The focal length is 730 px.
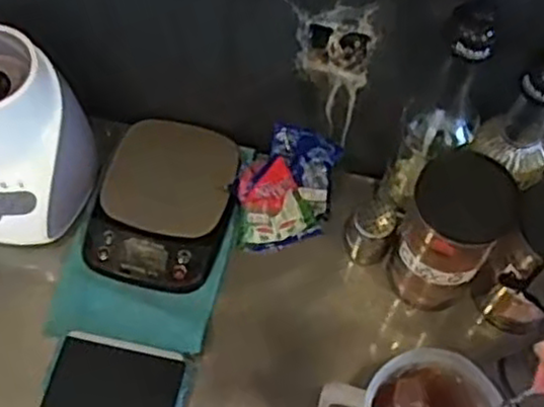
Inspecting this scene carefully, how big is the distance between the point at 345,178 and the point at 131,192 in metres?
0.255

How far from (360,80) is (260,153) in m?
0.175

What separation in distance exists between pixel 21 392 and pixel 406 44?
58.9cm

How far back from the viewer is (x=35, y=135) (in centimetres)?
75.8

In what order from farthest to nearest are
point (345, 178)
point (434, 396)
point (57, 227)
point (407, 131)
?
point (345, 178)
point (57, 227)
point (407, 131)
point (434, 396)

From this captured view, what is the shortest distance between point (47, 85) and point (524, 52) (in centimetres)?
46.1

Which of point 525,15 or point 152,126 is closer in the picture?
point 525,15

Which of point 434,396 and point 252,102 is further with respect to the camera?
point 252,102

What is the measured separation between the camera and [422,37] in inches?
26.52

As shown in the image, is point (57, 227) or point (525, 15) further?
point (57, 227)

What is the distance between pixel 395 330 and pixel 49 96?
0.465 m

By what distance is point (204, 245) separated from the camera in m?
0.819

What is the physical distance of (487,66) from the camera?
678 mm

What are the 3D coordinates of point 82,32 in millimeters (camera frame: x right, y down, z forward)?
(-207, -187, 808)

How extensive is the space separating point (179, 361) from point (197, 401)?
0.144 ft

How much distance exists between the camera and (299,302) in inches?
32.00

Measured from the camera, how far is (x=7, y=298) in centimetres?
89.4

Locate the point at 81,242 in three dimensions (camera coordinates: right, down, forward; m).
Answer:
(-0.214, 0.044, 0.819)

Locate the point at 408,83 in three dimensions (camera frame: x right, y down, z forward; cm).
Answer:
(13.2, -11.5, 71.8)

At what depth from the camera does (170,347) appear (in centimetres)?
75.4

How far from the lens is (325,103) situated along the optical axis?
31.27 inches

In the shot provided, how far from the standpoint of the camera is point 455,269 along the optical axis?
725 millimetres

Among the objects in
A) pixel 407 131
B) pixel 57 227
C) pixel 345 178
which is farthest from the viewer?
pixel 345 178
